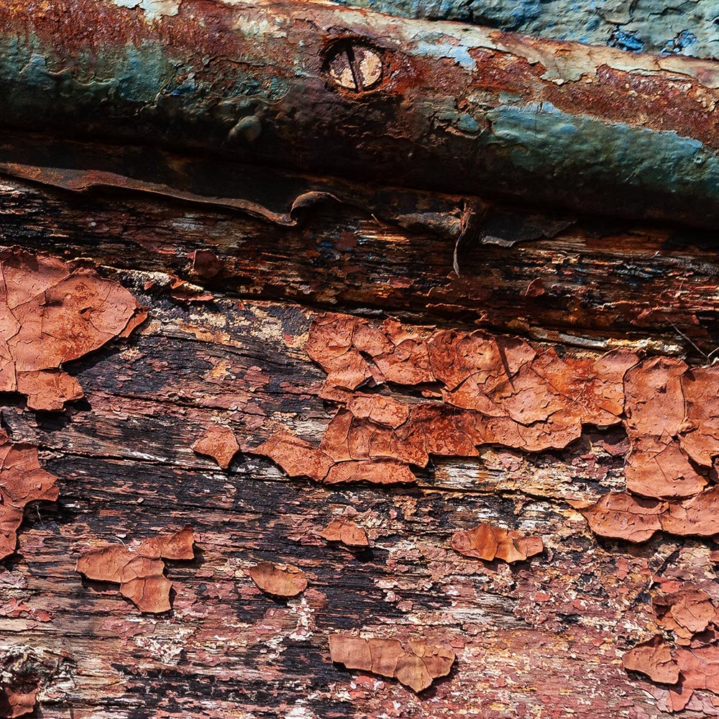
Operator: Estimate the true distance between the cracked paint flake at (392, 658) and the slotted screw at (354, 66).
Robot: 0.10 m or so.
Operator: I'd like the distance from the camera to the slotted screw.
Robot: Its depth is about 0.17 m.
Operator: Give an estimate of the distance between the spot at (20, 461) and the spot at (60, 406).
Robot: About 0.01 m.
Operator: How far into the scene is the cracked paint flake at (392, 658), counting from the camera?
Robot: About 0.16 m.
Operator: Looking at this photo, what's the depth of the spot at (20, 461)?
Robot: The camera is 0.16 m from the spot at (20, 461).
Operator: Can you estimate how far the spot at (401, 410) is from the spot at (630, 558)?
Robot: Looks like 0.05 m.
